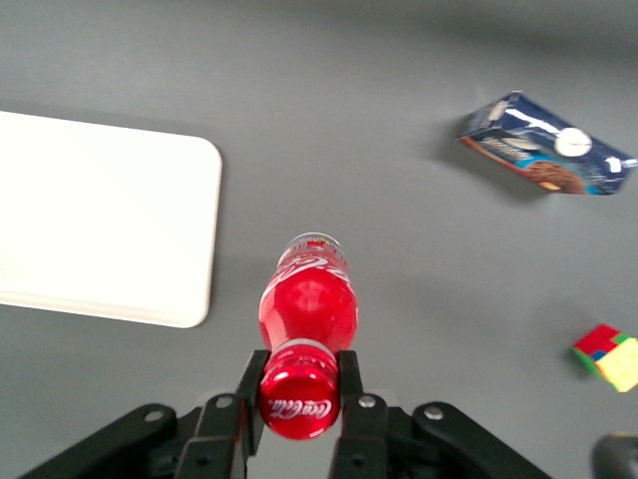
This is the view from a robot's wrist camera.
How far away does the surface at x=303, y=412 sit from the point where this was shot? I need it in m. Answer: 0.125 metres.
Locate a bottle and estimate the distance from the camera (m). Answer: x=308, y=303, 0.175 metres
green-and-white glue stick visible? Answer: Nope.
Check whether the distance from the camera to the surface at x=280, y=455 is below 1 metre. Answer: Yep.
